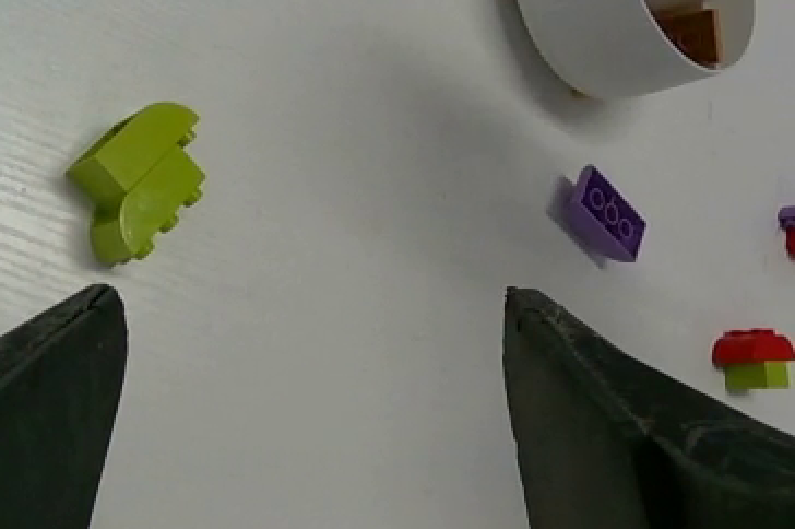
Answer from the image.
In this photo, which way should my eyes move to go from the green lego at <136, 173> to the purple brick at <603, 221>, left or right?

right

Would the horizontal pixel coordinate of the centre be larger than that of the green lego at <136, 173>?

yes

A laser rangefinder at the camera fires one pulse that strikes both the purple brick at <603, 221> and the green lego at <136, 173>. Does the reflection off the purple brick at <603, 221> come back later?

yes

